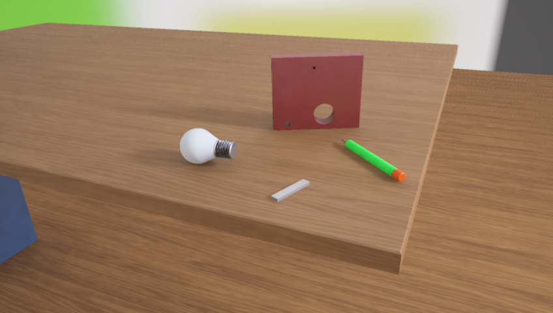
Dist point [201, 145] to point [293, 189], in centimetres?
15
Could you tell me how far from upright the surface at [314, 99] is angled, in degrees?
0
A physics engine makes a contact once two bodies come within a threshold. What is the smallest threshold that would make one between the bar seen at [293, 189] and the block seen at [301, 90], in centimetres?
19
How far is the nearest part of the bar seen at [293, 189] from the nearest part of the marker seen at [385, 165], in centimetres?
11
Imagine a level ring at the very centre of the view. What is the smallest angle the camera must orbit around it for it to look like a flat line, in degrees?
25
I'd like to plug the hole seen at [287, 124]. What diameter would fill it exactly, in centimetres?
1
